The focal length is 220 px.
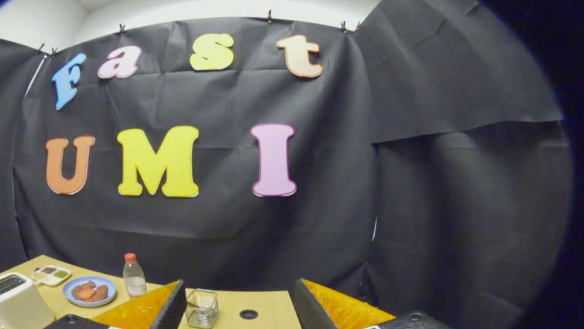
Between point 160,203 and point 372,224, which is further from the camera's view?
point 372,224

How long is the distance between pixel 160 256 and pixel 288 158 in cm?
69.3

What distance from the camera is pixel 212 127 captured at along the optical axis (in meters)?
0.823

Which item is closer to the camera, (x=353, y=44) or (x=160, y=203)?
(x=160, y=203)

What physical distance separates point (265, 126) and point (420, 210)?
0.660 metres

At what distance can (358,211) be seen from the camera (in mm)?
854

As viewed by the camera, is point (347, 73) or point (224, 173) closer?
point (224, 173)

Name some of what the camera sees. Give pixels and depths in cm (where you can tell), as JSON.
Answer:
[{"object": "small pale tray", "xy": [51, 274]}, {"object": "small clear square holder", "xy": [202, 307]}, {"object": "orange cap", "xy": [130, 258], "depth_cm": 41.7}, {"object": "white toaster", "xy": [14, 303]}, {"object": "blue plate", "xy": [88, 291], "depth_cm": 37.2}]

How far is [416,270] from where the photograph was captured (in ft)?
1.836

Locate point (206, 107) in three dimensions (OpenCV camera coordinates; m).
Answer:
(-0.331, -0.274, 0.824)

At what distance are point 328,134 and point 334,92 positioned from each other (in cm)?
21.6

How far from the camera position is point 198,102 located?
0.817 m

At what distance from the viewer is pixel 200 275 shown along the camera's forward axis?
75.0cm

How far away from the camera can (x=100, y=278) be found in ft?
1.571

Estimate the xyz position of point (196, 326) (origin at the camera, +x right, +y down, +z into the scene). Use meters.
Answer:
(-0.222, 0.490, 0.391)

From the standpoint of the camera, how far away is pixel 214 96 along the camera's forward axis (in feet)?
2.732

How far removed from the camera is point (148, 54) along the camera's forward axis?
2.539 ft

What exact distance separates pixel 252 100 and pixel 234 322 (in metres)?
0.902
